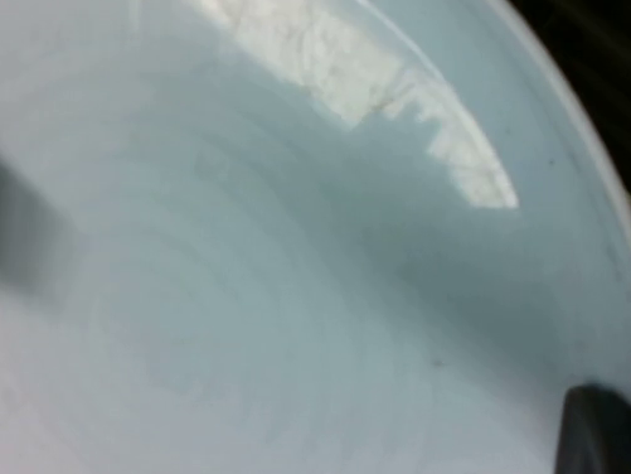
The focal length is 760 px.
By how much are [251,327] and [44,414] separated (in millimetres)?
58

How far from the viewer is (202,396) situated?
0.512 feet

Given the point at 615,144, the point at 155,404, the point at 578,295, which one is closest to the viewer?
the point at 578,295

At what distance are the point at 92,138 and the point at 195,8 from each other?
0.035m

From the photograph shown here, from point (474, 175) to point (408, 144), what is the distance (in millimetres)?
12

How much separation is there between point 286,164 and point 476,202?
0.116 feet

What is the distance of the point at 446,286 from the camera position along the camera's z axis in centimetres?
13.0

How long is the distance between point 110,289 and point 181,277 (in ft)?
0.058

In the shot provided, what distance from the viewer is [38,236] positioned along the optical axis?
16.2 cm

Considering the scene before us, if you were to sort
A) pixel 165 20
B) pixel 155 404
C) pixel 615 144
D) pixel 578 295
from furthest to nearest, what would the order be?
1. pixel 615 144
2. pixel 155 404
3. pixel 165 20
4. pixel 578 295

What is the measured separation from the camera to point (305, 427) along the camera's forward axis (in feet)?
0.488

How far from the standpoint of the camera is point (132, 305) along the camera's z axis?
15.8 centimetres

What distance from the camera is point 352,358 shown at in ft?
0.466

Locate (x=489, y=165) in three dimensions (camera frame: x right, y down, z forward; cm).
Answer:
(2.8, -1.1, 12.2)

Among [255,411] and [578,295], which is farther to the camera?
[255,411]

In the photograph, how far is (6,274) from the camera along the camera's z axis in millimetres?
167

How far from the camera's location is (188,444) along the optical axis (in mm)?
160

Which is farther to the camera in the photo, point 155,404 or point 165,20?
point 155,404

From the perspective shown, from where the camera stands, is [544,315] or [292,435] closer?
[544,315]

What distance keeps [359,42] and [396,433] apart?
0.231ft

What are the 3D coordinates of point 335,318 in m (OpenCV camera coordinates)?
(0.004, 0.015, 0.141)

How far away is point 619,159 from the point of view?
0.421 meters

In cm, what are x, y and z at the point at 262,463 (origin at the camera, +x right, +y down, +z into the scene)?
(-1.1, 4.5, 15.4)
